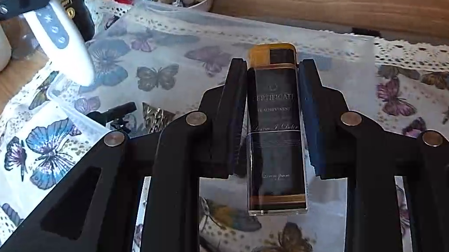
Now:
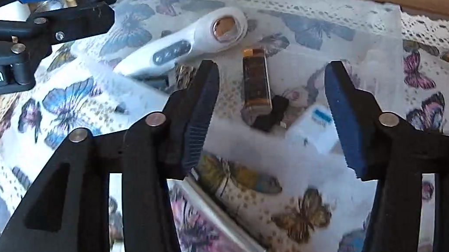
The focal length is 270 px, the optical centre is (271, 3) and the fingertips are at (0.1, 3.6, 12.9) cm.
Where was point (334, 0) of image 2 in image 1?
[307, 32]
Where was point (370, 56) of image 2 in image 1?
[347, 86]
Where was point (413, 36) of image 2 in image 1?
[391, 61]
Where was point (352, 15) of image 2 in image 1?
[328, 45]
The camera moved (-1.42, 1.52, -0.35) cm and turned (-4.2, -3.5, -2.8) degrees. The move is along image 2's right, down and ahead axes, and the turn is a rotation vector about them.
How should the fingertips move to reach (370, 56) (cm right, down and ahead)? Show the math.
Match in image 1: (347, 86)
Lens distortion: too large to triangulate
Estimated depth ≈ 27.9 cm
Right of the camera ≈ 10.9 cm
Down from the camera ≈ 5.9 cm
Offset = (right, down, depth) - fingertips = (10.9, 5.9, 27.9) - (0.1, 3.6, 12.9) = (10.8, 2.3, 15.0) cm
Between the fingers? no
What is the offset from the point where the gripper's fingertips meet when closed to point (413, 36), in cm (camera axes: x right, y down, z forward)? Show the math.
Match in image 1: (391, 61)
Lens distortion: too large to triangulate
Estimated depth ≈ 30.1 cm
Right of the camera ≈ 17.7 cm
Down from the camera ≈ 4.1 cm
Offset = (right, down, depth) - fingertips = (17.7, 4.1, 30.1) - (0.1, 3.6, 12.9) = (17.6, 0.5, 17.2) cm
Between the fingers? no
